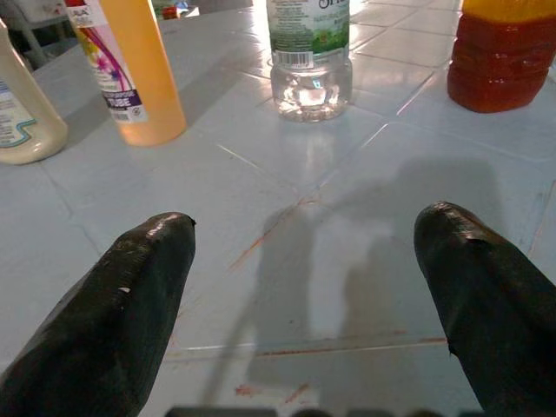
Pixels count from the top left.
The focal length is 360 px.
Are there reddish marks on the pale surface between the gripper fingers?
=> Yes, there are reddish marks on the surface.
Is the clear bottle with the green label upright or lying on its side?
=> Upright
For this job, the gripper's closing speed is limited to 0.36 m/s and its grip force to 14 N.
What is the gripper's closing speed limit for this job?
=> 0.36 m/s
Quick check: how far is the cream bottle seen at 22,112 from the spot at 112,378? Reply in plain English.
=> It's about 266 millimeters.
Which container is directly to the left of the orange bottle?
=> The cream bottle is to the left of the orange bottle.
Seen from the camera, which is farther off, the orange squeeze bottle seen at 127,69 or the spot at 15,256? Reply in plain English.
=> The orange squeeze bottle seen at 127,69 is further away.
